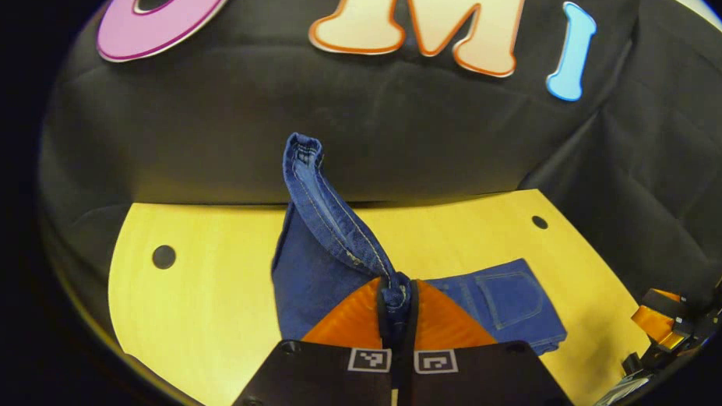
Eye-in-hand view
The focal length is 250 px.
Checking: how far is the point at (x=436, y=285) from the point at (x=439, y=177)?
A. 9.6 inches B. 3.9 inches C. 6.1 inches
A. 9.6 inches
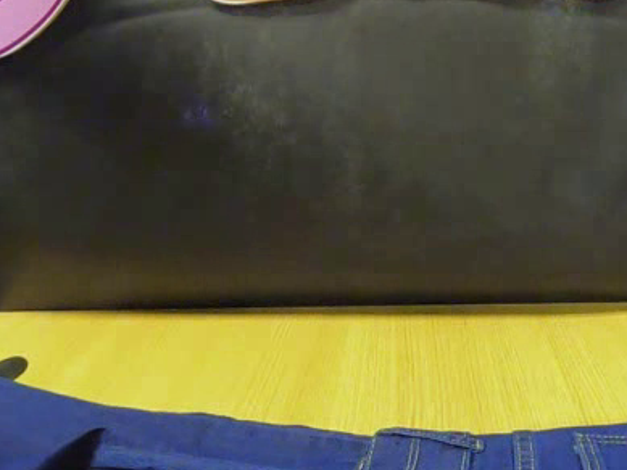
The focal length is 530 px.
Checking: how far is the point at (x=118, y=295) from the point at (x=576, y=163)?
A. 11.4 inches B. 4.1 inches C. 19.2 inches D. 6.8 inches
C. 19.2 inches
